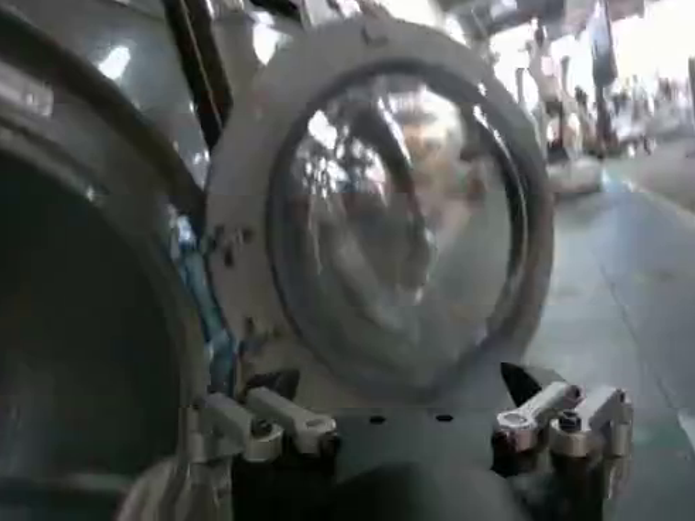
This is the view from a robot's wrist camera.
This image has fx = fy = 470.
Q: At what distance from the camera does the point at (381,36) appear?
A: 59.0 cm
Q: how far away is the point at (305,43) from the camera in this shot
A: 55.0 cm
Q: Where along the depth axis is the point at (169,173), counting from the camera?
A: 49.8 cm
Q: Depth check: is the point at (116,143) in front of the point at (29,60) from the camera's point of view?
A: No
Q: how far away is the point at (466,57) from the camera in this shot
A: 63.6 cm
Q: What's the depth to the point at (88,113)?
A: 44.0 cm
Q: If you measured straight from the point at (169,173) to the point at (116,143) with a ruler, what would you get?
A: 5.5 cm
